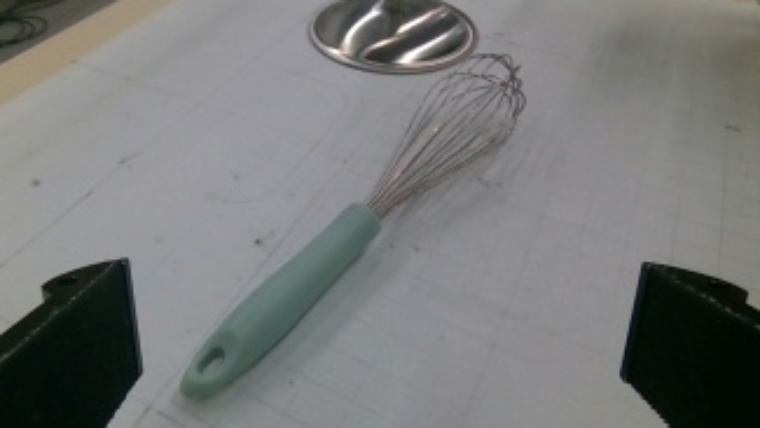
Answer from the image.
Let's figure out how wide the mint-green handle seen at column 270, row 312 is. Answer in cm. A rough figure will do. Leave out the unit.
2

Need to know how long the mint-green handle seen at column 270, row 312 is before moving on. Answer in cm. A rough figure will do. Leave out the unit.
13

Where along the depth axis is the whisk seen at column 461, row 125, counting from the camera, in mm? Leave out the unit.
363

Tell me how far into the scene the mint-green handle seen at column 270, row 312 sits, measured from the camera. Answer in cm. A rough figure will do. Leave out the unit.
24

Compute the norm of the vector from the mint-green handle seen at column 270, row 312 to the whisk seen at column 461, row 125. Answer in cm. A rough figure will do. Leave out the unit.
21

